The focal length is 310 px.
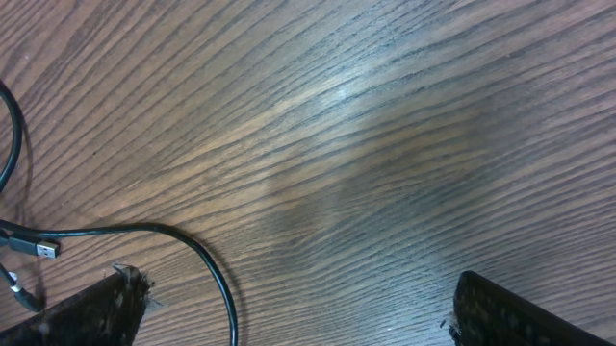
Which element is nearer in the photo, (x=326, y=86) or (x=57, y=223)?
(x=326, y=86)

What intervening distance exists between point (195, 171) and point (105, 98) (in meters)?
0.08

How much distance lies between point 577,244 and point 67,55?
0.31m

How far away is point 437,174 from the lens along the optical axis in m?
0.16

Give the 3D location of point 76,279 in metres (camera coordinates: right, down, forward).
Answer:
(-0.175, 0.082, 0.236)

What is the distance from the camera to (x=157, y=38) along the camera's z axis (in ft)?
0.59

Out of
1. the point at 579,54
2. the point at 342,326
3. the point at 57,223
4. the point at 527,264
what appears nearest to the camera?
the point at 579,54

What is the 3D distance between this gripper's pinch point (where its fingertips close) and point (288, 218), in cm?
8.7

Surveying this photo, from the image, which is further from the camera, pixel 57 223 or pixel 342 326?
pixel 57 223

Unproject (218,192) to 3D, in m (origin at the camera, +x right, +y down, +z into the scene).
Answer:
(-0.052, 0.013, 0.190)

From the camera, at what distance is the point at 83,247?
22.8cm

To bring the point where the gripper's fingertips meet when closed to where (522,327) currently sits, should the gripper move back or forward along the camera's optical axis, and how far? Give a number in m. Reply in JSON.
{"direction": "back", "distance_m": 0.027}

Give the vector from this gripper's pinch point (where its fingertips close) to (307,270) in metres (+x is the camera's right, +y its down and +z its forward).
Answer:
(0.002, 0.024, 0.089)

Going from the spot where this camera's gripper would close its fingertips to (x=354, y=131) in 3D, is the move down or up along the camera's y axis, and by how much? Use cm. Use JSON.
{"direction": "up", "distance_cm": 5.6}

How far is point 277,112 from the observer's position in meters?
0.17

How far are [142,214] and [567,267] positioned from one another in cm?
24.3

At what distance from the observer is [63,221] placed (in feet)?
0.75

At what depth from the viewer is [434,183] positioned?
15.7cm

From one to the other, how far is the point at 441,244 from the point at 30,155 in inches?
11.11

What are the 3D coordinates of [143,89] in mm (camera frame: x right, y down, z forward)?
(-99, -50, 190)

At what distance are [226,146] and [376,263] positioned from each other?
0.11m

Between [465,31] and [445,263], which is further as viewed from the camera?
[445,263]

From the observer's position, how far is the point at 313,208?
0.577 feet

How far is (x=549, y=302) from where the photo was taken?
0.15 m

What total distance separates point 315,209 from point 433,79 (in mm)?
90

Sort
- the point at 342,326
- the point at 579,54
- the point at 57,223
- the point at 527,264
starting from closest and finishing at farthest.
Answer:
the point at 579,54, the point at 527,264, the point at 342,326, the point at 57,223

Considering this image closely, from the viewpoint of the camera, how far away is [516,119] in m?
0.14
